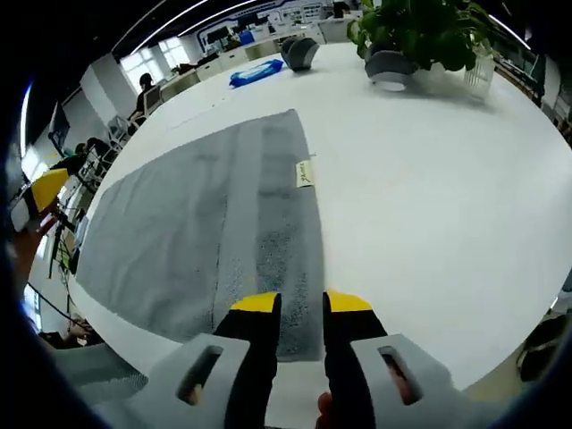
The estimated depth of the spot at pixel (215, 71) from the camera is 198 centimeters.
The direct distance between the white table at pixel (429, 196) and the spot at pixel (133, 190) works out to 53 centimeters.
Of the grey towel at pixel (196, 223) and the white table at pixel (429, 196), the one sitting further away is the grey towel.
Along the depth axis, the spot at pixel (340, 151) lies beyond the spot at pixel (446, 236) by 8 centimeters.
